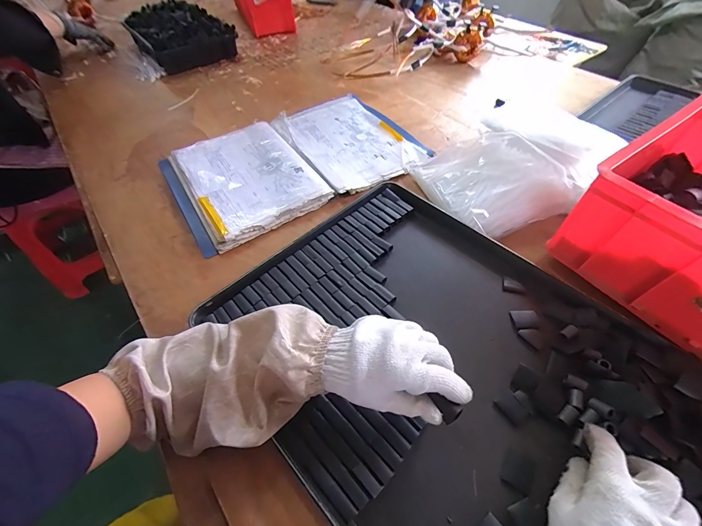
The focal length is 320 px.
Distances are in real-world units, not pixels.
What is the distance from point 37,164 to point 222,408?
3.804 ft

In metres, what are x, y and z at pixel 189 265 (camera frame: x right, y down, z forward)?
(-0.251, 0.004, 0.493)

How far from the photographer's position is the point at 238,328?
316 mm

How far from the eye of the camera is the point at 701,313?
0.352 metres

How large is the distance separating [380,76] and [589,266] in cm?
74.1

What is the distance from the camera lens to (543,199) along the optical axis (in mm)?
502

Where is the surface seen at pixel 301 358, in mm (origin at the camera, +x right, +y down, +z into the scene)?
(-45, 87, 289)

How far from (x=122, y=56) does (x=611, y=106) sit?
56.82 inches

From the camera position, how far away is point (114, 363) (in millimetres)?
325

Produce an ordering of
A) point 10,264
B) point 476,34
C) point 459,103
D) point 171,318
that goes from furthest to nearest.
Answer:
point 10,264 → point 476,34 → point 459,103 → point 171,318

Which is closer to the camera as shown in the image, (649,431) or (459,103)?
(649,431)

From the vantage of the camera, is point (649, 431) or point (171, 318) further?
point (171, 318)

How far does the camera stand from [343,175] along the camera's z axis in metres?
0.605

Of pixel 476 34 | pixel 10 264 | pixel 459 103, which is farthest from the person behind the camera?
pixel 10 264

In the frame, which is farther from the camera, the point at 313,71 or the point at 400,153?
the point at 313,71

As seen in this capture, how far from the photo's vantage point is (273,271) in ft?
1.513

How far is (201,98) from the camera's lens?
823mm

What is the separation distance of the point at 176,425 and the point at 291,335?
147 mm

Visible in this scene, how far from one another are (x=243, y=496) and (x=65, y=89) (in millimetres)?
1223

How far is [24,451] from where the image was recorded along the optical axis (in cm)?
20.5

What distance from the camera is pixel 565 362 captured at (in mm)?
369

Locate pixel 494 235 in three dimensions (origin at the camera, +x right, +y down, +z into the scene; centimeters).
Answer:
(22.4, -4.4, 49.7)

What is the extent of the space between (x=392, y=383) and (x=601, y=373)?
0.834ft
